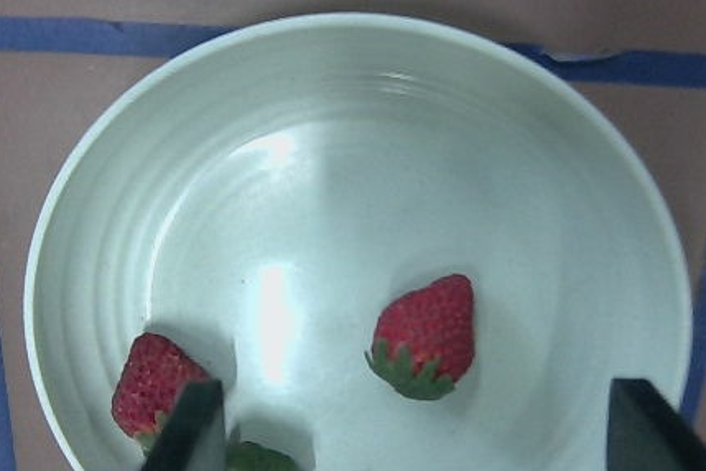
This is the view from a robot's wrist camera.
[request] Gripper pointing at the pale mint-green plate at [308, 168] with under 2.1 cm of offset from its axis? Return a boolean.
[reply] false
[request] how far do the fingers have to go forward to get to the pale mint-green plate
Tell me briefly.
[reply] Roughly 7.7 cm.
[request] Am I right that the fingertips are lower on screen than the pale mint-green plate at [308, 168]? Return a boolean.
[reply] True.
